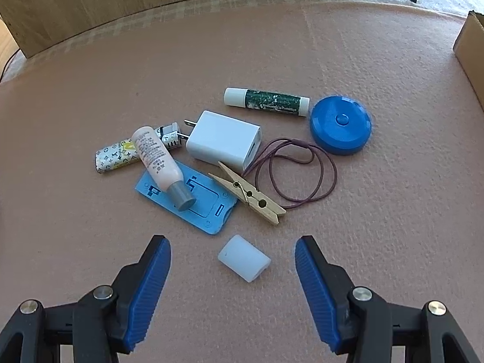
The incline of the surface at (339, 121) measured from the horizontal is 1°.
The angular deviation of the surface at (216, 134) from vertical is 88°.
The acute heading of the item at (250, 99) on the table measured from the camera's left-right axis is 15°.
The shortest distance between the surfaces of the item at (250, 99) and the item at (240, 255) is 10.3 cm.
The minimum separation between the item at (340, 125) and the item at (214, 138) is 4.0 cm.
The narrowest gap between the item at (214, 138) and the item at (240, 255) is 4.4 cm.
